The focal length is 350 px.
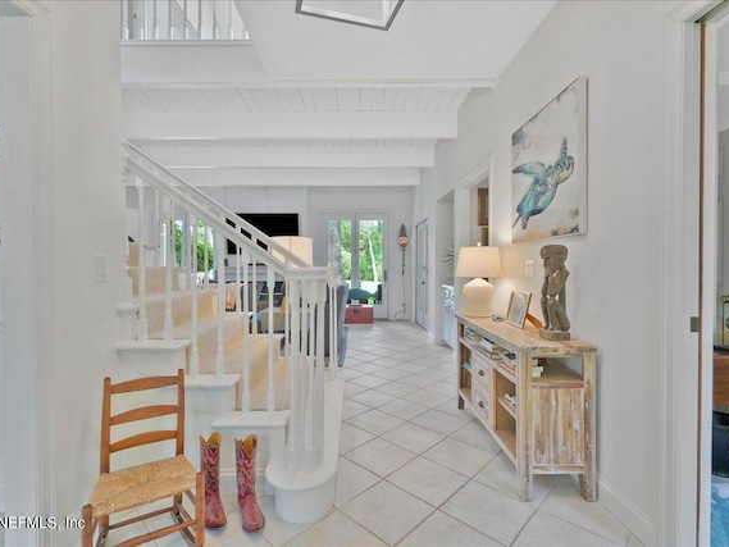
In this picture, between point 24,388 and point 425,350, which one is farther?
point 425,350

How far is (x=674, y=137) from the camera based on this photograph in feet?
4.72

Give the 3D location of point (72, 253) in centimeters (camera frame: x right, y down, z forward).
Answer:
(-129, -9, 152)

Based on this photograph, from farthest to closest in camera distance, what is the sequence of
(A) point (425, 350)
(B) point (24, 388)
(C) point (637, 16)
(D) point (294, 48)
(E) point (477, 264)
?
(A) point (425, 350) → (E) point (477, 264) → (D) point (294, 48) → (C) point (637, 16) → (B) point (24, 388)

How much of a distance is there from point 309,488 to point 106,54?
241 cm

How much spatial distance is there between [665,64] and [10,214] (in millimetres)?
2662

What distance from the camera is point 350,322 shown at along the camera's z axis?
7225 mm

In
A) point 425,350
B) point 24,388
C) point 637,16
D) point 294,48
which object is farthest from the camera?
point 425,350

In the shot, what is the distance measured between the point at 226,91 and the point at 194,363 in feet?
9.45

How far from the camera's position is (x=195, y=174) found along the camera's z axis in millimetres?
6531

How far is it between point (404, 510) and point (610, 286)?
1520 millimetres

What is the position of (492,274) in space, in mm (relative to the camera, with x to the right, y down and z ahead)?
(1054, 11, 2935)

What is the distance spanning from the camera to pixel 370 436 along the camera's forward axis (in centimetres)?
249

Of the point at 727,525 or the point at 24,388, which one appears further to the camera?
the point at 727,525

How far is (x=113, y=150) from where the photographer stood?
185cm

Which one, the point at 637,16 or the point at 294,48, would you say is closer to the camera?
the point at 637,16

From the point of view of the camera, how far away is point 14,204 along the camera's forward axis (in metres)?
1.31

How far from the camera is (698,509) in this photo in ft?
4.78

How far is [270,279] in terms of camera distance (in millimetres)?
1976

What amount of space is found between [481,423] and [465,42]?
108 inches

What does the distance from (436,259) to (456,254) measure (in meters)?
0.92

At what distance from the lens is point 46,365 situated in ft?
4.47

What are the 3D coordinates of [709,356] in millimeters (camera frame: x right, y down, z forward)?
(1391, 337, 1463)
